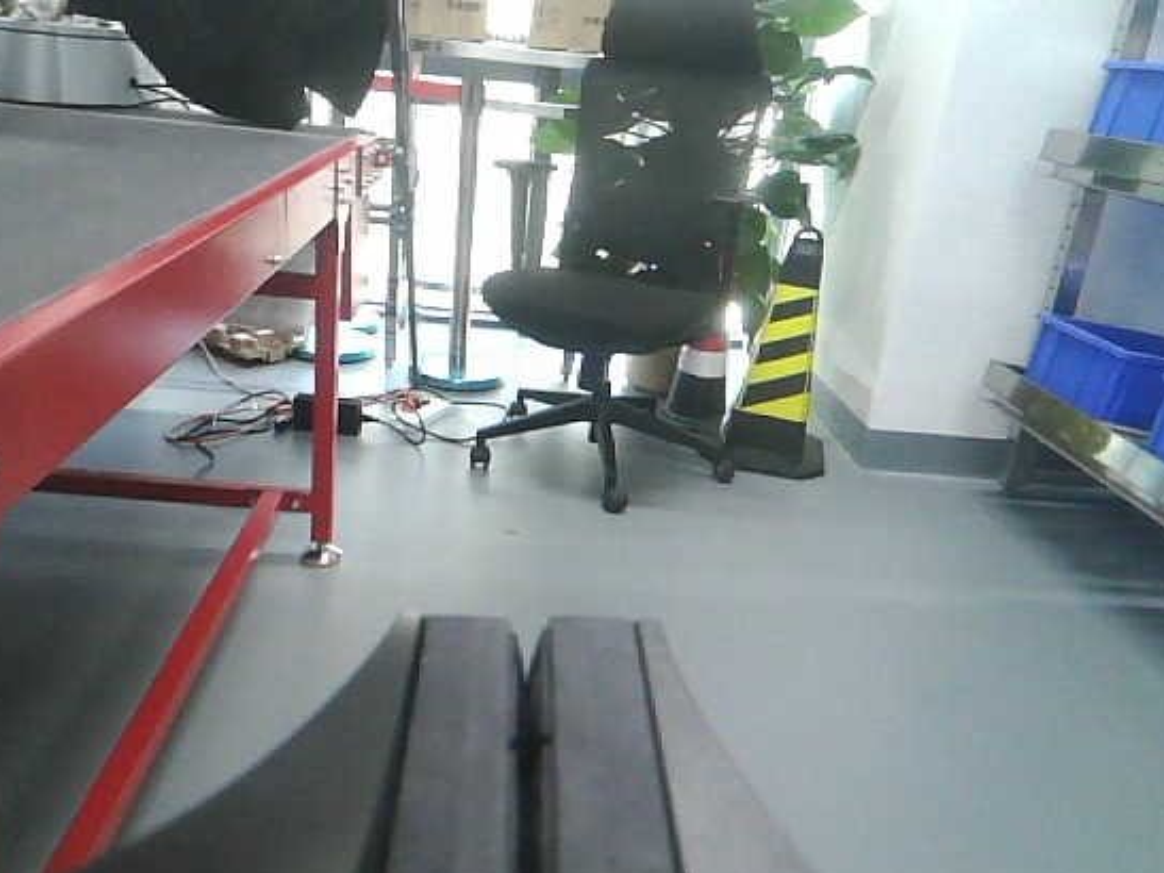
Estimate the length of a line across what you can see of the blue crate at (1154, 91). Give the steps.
True size ≈ 15.7 cm
Edges: (1150, 142), (1157, 64)
Size in the image = √((1157 - 1150)² + (142 - 64)²) = 78 px
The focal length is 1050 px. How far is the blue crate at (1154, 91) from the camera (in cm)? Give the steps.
Distance from the camera = focal length · true size / size in the image = 1050 · 15.7 / 78 = 211.3 cm
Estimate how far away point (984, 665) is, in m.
1.901
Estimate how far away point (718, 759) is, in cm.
9.7
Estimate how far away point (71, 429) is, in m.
0.727
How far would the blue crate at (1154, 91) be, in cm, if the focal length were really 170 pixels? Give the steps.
Distance from the camera = focal length · true size / size in the image = 170 · 15.7 / 78 = 34.2 cm
